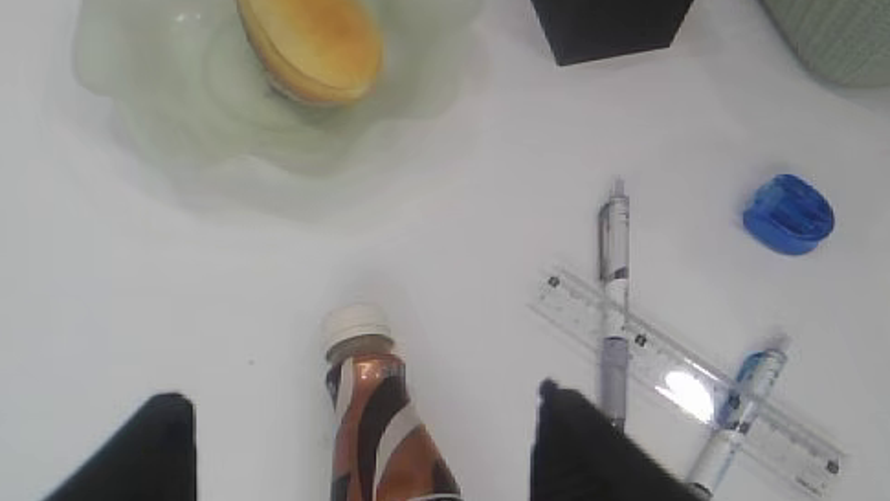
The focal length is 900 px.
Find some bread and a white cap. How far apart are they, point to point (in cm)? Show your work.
Bread: pixel (316, 41), depth ≈ 46.5 cm
White cap: pixel (360, 320), depth ≈ 41.6 cm
Offset across the image ≈ 14.0 cm
Depth offset = 46.5 − 41.6 = 4.9 cm
Total distance = √(offset across the image² + depth offset²) = √(14.0² + 4.9²) = 14.8 cm
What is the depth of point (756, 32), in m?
0.554
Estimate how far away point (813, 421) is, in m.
0.439
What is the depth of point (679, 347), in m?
0.450
